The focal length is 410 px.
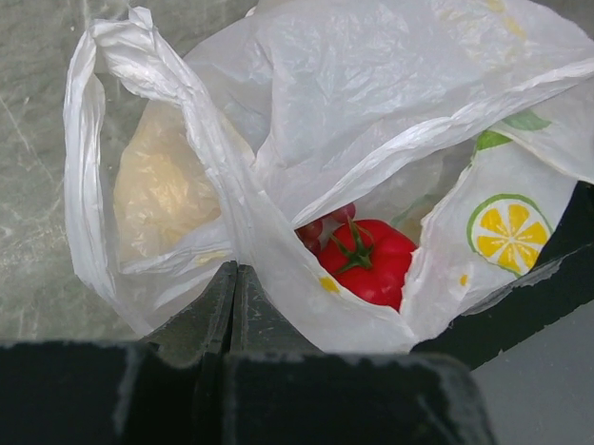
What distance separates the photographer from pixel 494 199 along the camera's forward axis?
0.30 m

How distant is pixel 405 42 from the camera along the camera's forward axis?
220 mm

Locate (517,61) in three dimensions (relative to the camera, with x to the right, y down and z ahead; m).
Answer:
(0.114, -0.084, 0.225)

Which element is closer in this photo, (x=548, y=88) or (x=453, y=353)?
(x=548, y=88)

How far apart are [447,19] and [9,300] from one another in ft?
1.04

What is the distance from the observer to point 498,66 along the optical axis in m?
0.22

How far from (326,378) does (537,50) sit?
254 millimetres

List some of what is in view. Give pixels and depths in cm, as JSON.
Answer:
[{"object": "glossy red plastic apple", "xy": [364, 264], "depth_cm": 27.8}]

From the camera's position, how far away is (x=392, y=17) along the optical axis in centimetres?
22.0

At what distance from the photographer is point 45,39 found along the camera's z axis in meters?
0.28

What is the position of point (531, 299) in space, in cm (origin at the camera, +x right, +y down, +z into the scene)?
(21.8, 7.3, 40.5)

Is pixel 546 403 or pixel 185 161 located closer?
pixel 185 161

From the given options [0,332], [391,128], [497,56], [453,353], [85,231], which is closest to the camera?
[85,231]

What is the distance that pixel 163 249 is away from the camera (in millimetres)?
211

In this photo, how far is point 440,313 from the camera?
0.26m

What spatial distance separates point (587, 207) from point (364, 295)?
0.30 m

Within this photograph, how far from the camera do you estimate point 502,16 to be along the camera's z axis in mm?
227

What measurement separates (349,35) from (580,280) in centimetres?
36.0
